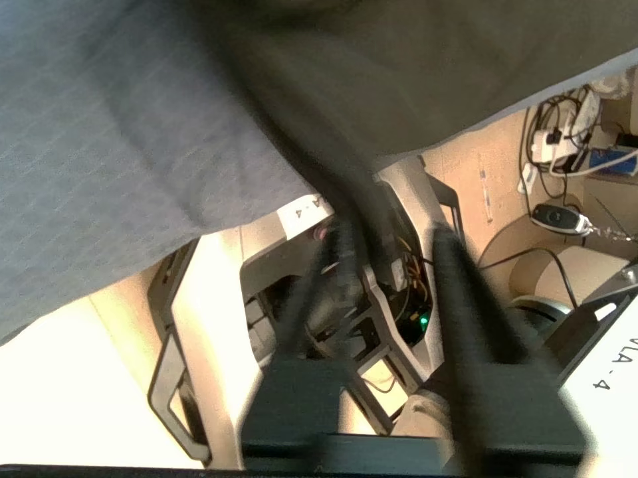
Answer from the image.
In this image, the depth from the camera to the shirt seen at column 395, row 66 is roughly 7.4 inches.
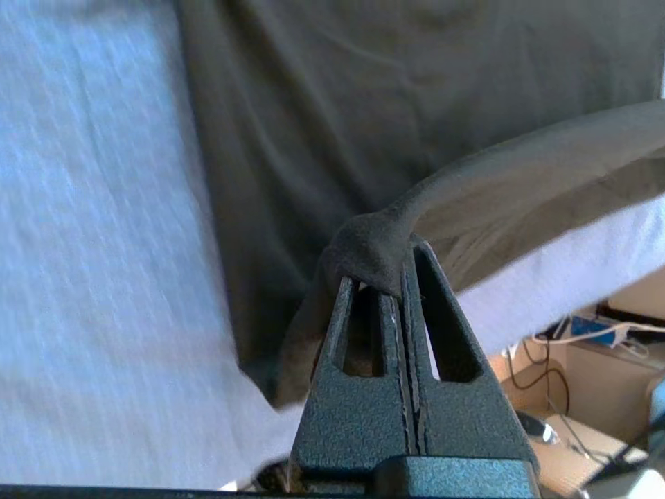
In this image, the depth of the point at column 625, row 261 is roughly 19.0 inches.
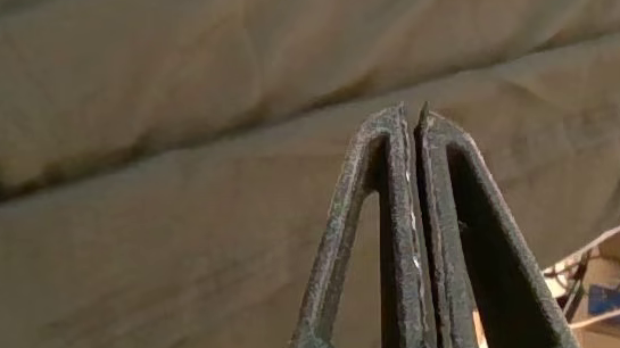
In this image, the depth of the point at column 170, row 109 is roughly 10.6 inches.
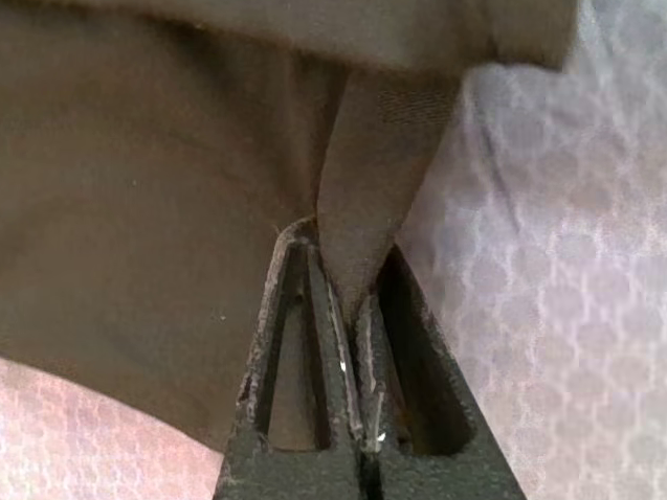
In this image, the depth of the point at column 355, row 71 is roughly 4.2 inches.
